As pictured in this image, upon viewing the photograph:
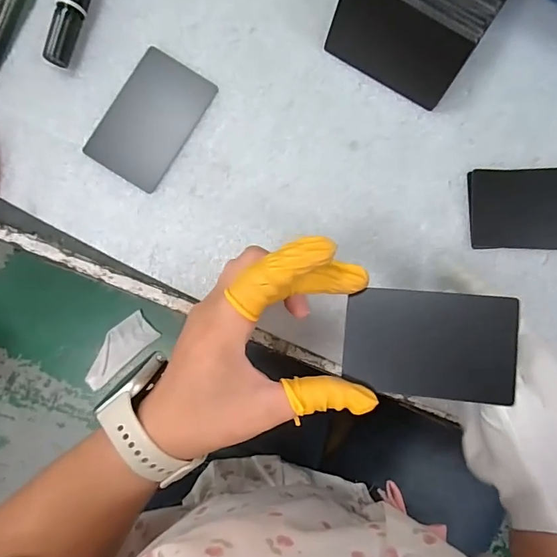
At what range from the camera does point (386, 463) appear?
461 millimetres

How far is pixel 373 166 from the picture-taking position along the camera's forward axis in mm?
303

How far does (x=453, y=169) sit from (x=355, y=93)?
84mm

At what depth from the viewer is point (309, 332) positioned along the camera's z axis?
29.7 centimetres

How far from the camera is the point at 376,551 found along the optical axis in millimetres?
199

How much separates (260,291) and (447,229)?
162mm

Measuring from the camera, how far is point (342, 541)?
0.20 metres

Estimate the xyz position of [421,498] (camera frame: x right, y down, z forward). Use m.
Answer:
(0.147, 0.225, 0.439)

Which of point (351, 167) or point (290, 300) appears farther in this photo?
point (351, 167)

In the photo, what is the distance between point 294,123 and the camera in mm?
304

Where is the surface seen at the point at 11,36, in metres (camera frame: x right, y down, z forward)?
(-0.171, -0.155, 0.306)

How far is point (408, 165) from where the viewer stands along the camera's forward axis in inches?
11.91

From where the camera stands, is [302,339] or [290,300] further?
[302,339]

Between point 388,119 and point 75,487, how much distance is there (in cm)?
29.0

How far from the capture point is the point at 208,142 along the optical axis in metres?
0.30

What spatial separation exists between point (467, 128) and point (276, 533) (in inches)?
10.82

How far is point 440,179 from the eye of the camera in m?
0.30

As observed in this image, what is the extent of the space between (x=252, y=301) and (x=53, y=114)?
206mm

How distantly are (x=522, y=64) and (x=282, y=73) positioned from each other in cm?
16.4

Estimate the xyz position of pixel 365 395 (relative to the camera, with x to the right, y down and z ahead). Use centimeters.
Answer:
(4.4, 5.9, 22.1)
